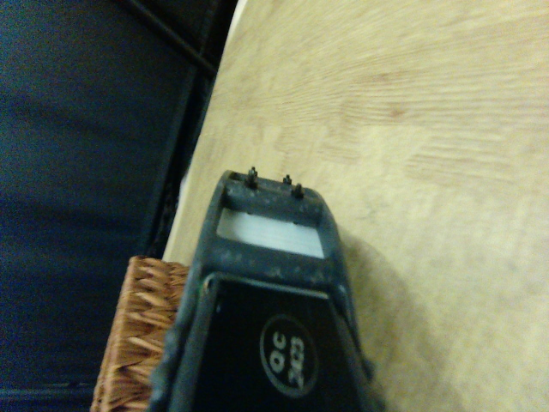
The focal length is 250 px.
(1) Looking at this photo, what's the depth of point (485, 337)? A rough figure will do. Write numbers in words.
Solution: sixty-four millimetres
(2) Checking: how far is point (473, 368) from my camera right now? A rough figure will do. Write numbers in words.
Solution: sixty-four millimetres
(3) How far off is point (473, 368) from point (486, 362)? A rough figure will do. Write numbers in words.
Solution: four millimetres
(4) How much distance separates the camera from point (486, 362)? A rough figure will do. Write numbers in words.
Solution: sixty-two millimetres
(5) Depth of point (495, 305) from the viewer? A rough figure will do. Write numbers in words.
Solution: sixty-four millimetres
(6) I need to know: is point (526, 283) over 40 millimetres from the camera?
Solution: yes
